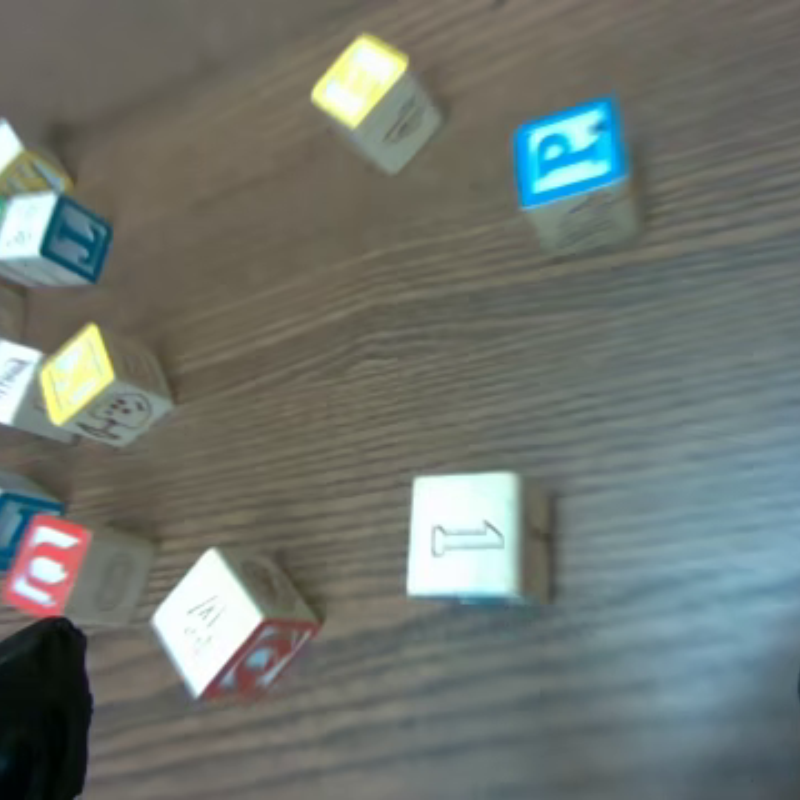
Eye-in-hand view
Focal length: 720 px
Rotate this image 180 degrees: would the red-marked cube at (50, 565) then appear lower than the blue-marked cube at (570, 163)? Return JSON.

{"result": "no"}

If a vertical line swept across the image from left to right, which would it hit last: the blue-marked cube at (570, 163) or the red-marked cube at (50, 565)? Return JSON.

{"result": "the blue-marked cube"}

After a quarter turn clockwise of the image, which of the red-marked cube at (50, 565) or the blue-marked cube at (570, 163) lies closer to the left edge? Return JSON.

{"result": "the red-marked cube"}

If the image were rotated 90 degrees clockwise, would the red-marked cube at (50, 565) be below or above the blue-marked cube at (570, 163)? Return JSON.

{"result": "above"}

